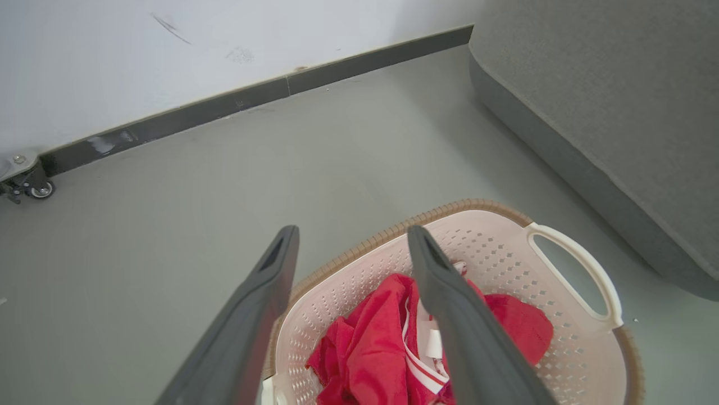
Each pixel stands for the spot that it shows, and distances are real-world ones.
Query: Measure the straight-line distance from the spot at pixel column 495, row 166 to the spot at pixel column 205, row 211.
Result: 53.3 centimetres
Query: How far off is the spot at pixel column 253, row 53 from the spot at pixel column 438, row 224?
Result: 46.6 centimetres
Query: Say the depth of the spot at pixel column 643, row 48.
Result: 27.5 centimetres
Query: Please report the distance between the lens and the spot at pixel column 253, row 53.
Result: 49.5 centimetres
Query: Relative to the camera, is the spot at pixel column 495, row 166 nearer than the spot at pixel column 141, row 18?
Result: no
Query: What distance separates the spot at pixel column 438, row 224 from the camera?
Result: 29.7 centimetres
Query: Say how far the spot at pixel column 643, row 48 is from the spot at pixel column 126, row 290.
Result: 72.7 centimetres
